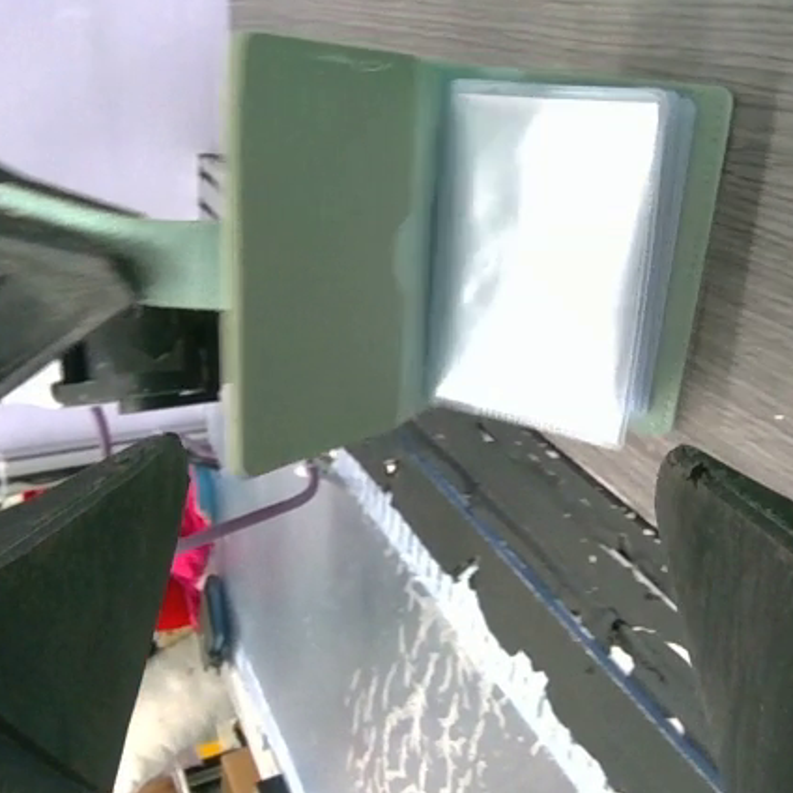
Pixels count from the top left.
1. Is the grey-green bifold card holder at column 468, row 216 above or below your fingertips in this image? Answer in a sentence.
The grey-green bifold card holder at column 468, row 216 appears above the fingertips in the image.
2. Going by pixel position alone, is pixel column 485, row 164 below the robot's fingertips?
No.
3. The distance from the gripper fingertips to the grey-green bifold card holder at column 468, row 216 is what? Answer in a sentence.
The distance separating the grey-green bifold card holder at column 468, row 216 from the fingertips is 95 mm.
